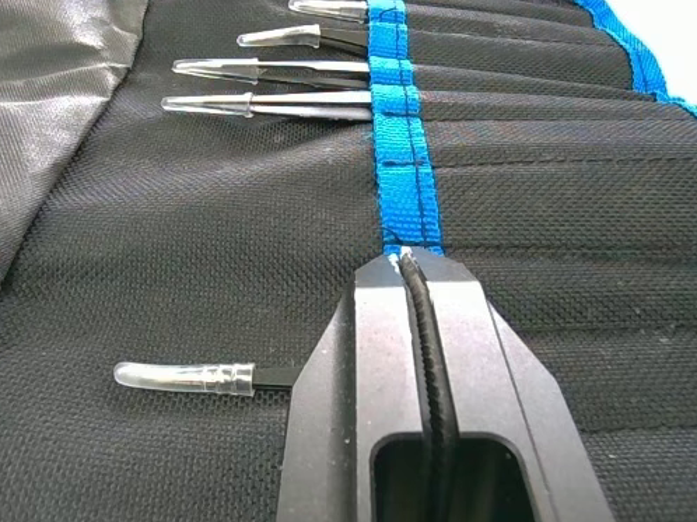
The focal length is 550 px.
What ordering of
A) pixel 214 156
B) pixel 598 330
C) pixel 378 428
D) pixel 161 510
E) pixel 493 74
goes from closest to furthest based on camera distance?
pixel 378 428 → pixel 161 510 → pixel 598 330 → pixel 214 156 → pixel 493 74

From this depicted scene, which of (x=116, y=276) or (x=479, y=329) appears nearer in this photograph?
(x=479, y=329)

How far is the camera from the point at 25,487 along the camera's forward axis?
9.3cm

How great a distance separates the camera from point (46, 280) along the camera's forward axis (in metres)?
0.116

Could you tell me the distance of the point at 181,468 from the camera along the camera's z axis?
9.5 centimetres

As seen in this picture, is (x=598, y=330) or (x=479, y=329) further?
(x=598, y=330)

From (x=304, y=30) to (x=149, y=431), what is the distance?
0.126 m

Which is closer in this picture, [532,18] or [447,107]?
[447,107]

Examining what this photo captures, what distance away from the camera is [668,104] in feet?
0.491

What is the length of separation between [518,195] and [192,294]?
75 millimetres

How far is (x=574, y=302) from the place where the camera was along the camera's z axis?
0.114 metres

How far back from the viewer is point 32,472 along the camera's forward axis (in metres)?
0.094

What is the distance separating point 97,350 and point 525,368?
0.082 meters

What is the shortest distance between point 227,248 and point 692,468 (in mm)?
97

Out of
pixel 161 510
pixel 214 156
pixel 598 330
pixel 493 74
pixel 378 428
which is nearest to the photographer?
pixel 378 428

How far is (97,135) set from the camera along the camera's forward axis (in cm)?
14.3

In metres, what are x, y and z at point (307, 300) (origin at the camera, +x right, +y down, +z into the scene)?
(-0.009, 0.008, 0.116)

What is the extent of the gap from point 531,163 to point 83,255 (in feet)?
0.340

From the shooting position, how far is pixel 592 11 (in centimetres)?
19.2

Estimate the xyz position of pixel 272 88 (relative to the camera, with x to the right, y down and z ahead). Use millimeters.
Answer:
(-22, -50, 157)

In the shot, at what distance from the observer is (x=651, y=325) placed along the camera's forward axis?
0.114m

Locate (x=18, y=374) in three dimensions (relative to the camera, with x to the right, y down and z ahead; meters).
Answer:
(-0.063, 0.022, 0.105)

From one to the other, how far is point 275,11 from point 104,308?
11.4cm
